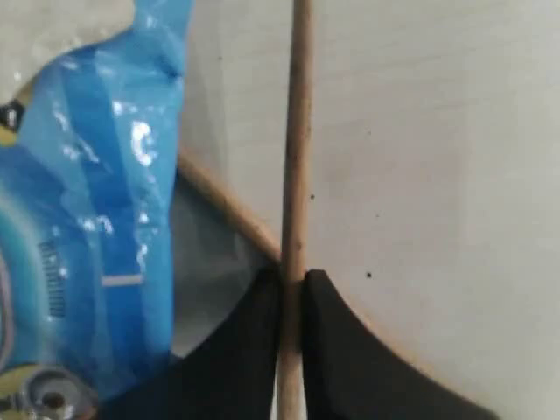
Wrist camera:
which is nearer, point (355, 267) or point (157, 94)
Point (157, 94).
Estimate how far from the lens point (309, 355) is.
104mm.
For the log: distance between point (265, 156) and point (367, 111)?
31mm.
Which of the two, point (18, 175) or point (493, 160), is further from the camera?
Point (493, 160).
What's the depth to point (367, 111)?
119mm.
